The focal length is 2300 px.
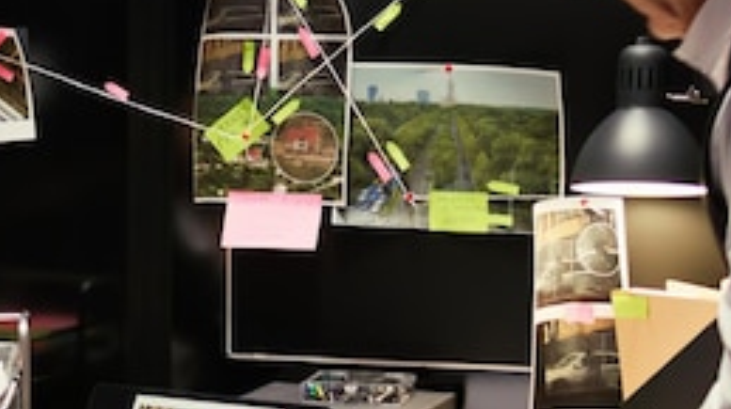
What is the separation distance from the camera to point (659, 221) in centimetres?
287

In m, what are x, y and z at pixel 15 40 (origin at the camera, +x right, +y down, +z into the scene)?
(-0.47, -0.22, 3.09)

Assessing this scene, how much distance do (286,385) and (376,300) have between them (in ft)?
0.54

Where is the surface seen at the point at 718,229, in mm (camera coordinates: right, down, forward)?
(328, 24, 2147)

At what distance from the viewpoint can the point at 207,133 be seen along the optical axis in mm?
3072

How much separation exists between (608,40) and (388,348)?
0.50 meters

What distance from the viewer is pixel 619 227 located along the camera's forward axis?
2.87 m

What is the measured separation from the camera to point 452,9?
3010 millimetres

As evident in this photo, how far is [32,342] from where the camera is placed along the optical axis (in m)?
3.12

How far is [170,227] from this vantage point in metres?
3.10

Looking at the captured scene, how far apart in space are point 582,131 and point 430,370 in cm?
37

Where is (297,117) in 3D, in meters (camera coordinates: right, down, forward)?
(-0.09, -0.12, 3.05)

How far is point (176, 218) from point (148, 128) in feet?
0.42

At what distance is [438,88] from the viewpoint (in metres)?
3.01

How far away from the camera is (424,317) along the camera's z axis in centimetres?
304

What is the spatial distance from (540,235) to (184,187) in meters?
0.51

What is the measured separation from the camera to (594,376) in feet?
9.40

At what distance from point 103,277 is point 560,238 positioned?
65cm
